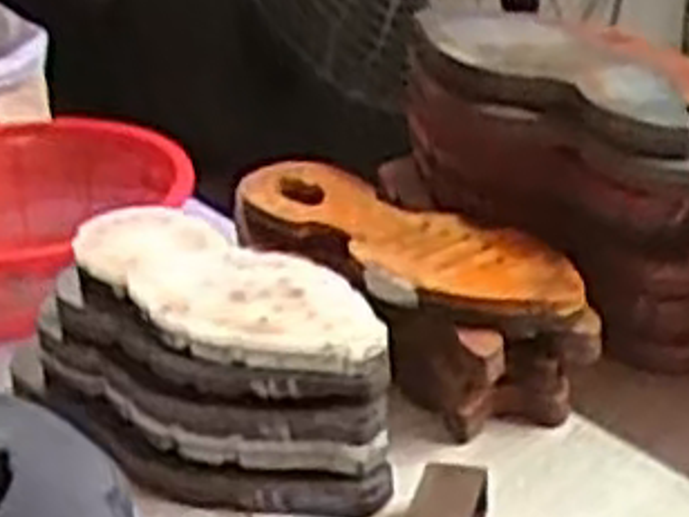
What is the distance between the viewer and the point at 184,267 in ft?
2.937

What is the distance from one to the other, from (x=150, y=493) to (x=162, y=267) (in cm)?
13.6

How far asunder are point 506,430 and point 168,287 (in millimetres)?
229

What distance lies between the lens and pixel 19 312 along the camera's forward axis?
5.310ft

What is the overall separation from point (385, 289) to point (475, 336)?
0.226 ft

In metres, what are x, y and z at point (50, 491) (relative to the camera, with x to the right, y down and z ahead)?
(-0.099, 0.079, 0.501)

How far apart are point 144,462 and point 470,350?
0.208 meters

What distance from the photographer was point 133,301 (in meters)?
0.885

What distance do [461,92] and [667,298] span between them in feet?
0.693

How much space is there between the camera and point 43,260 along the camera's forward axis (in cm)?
157.1

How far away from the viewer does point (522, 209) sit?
95.8 cm

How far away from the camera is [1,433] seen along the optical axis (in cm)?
52.8

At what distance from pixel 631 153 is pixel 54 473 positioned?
46.6 centimetres

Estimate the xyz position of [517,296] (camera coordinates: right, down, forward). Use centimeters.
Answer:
(10.7, 2.4, 88.4)

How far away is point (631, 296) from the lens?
916 mm

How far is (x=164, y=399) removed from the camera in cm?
86.1

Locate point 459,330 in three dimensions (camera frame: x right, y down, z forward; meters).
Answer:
(0.071, 0.044, 0.882)

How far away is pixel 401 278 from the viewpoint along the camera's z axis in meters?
0.925
